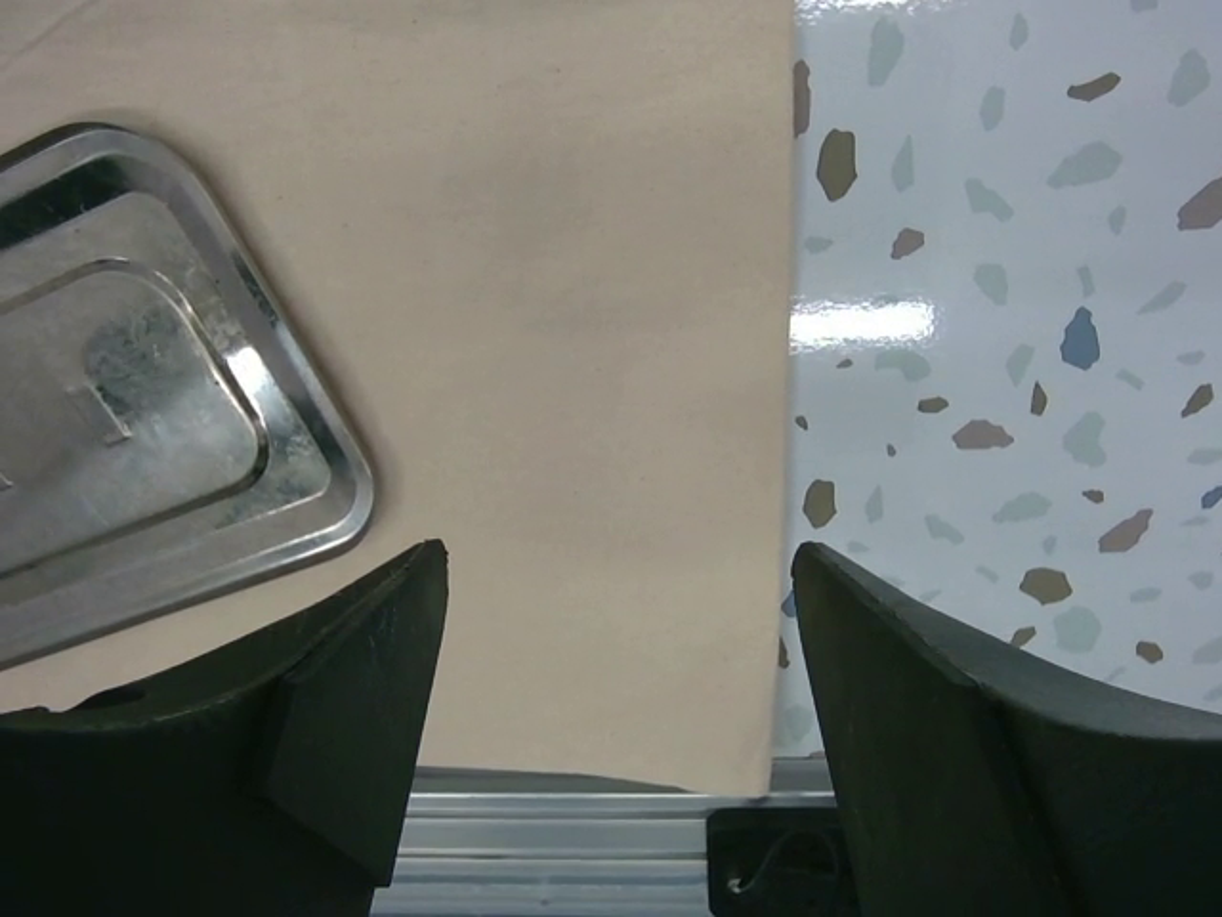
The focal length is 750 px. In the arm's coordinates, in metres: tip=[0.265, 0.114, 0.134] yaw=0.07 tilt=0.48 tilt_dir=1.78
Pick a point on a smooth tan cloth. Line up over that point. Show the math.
Smooth tan cloth: at (510, 209)
Going straight down, the gripper lands at: (648, 381)
Error right in the image ≈ -0.045 m
Error up in the image ≈ 0.057 m
Image right, in the arm's axes = (cos(yaw), sin(yaw)) = (cos(0.07), sin(0.07)) = (0.998, 0.070)
Image up, in the arm's axes = (-sin(yaw), cos(yaw)) = (-0.070, 0.998)
Move = error right × image right + error up × image up = -0.045 × (0.998, 0.070) + 0.057 × (-0.070, 0.998) = (-0.049, 0.054) m
New position = tip + move = (0.265, 0.114) + (-0.049, 0.054) = (0.216, 0.168) m
Distance to move = √((-0.049)² + 0.054²) = 0.073 m
Lined up before the move (within 0.02 m)? 0.073 ≥ 0.02, so no
